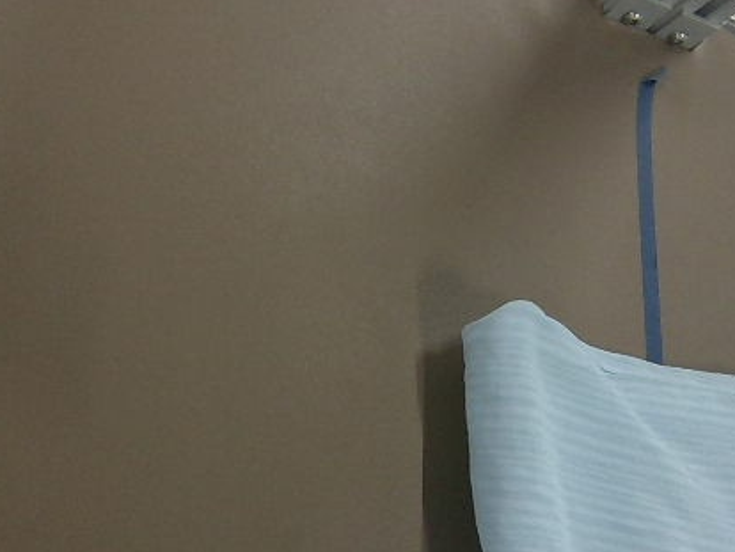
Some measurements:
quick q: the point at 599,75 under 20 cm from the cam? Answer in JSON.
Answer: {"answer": false}
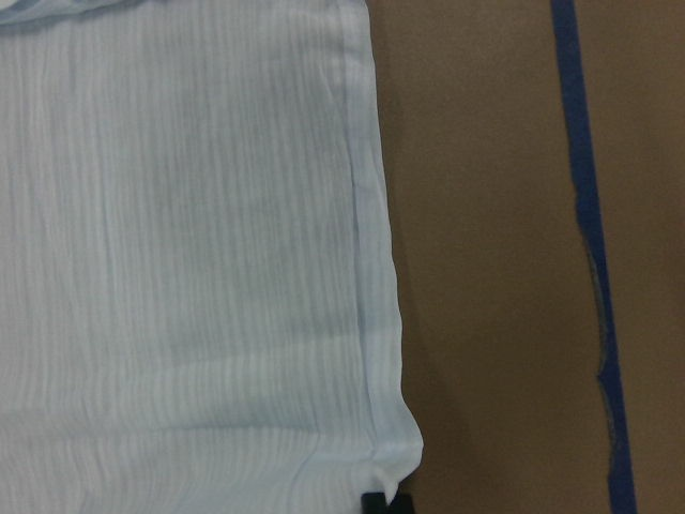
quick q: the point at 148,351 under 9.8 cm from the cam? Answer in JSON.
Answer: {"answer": false}
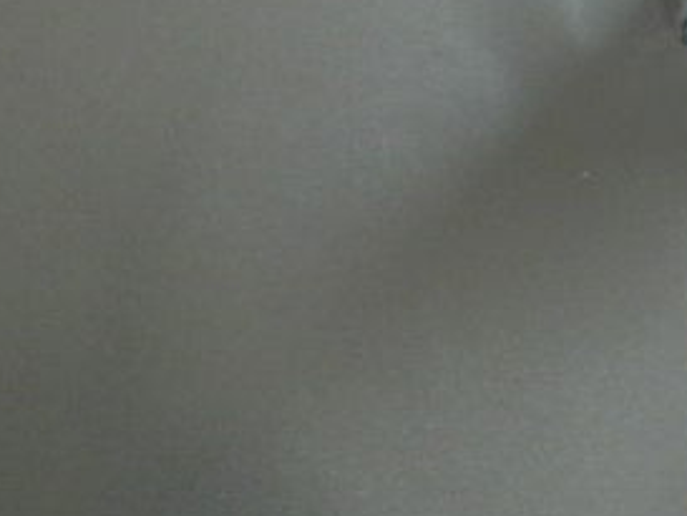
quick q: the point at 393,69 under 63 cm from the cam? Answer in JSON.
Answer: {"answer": true}
